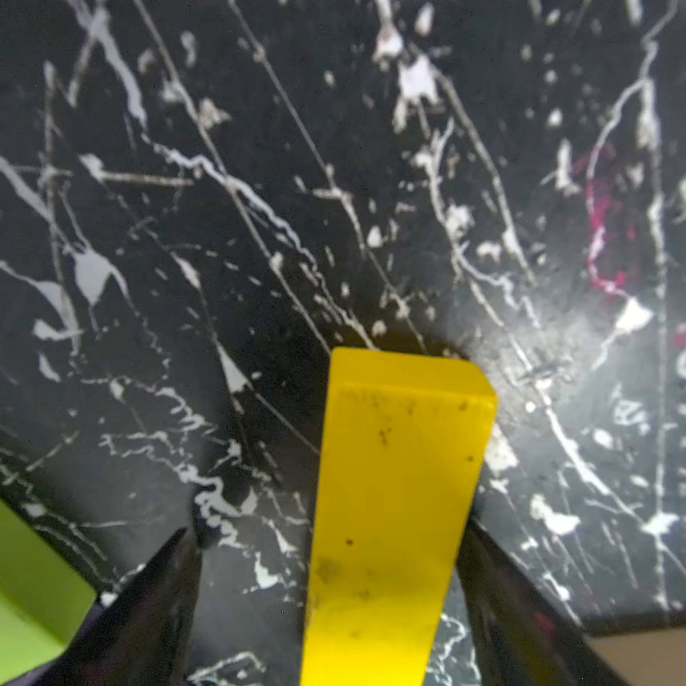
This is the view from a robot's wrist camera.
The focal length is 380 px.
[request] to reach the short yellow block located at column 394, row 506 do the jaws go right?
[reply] yes
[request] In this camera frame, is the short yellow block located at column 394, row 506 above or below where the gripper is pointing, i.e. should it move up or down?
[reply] up
